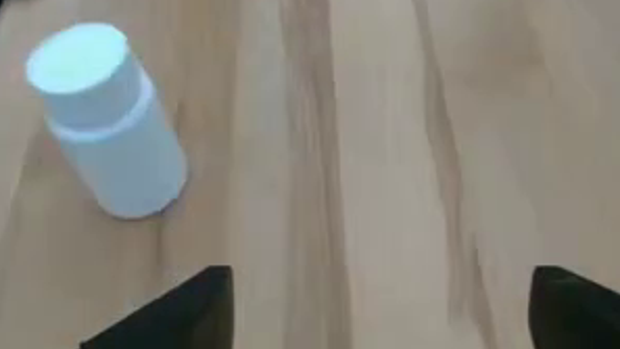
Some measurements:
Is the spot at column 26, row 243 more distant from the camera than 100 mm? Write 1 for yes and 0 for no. 1
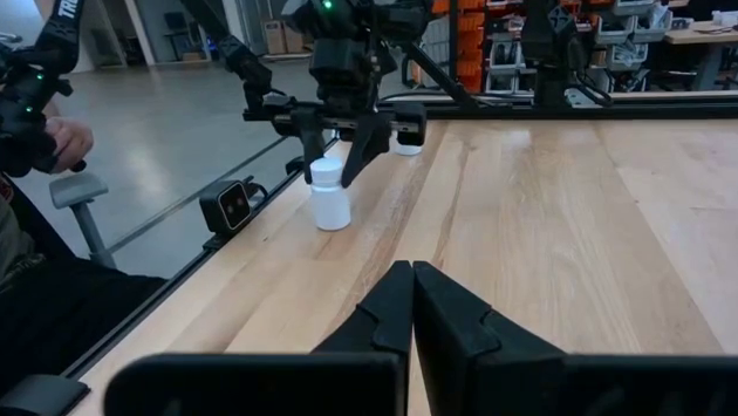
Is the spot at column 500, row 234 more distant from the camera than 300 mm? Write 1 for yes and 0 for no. 1
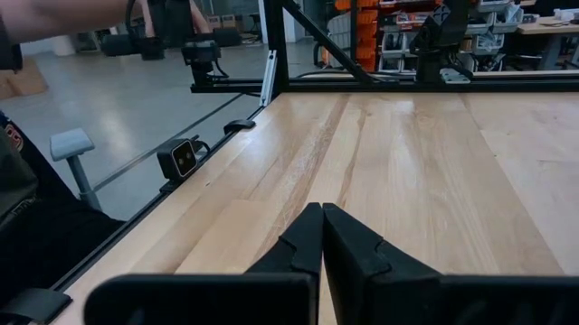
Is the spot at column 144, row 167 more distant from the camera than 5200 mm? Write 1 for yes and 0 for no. 0
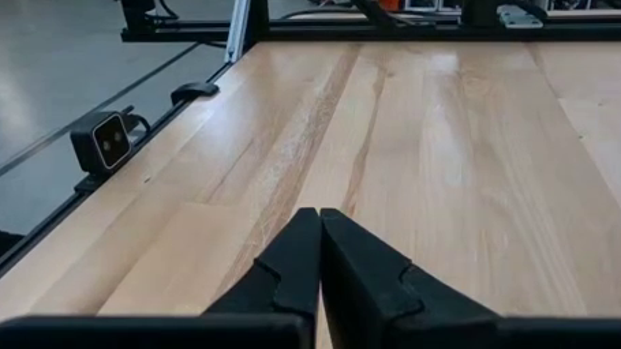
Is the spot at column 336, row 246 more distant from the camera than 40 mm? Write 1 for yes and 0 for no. 1
